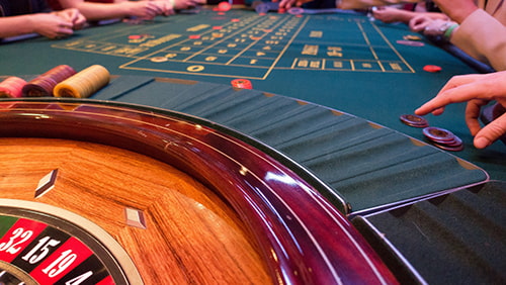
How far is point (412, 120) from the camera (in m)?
0.528
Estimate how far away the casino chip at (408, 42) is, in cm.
115.3
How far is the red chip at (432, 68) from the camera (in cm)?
81.3
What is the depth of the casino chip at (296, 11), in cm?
209.5
